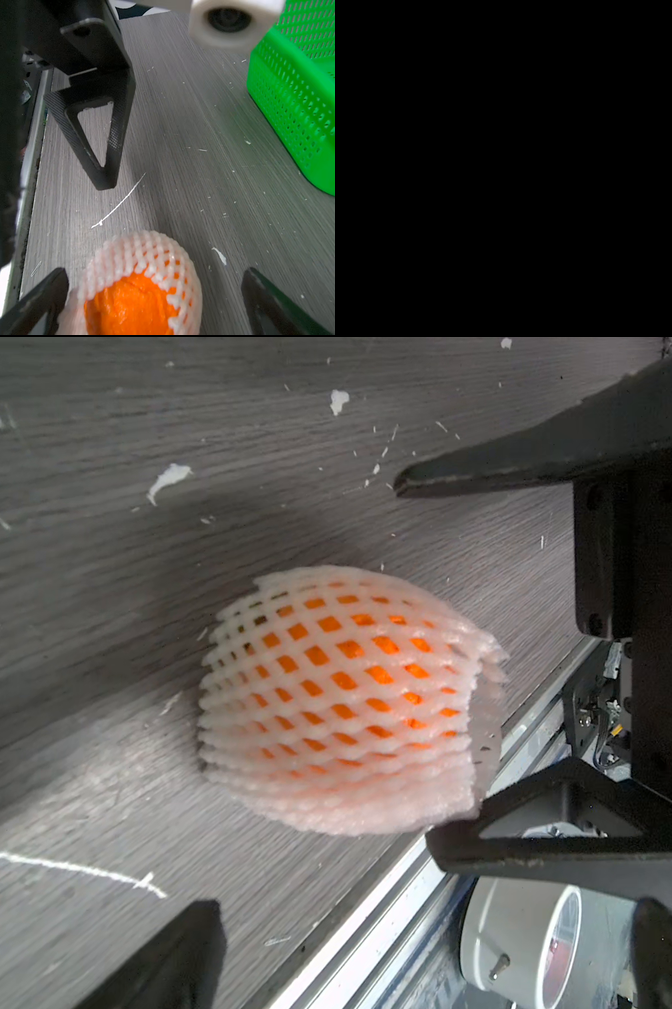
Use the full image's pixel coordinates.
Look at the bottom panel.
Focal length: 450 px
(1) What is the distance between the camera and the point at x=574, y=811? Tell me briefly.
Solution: Its depth is about 0.145 meters.
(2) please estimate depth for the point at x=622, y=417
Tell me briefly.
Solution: I'd estimate 0.090 meters.
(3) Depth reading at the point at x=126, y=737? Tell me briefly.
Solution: 0.146 meters.
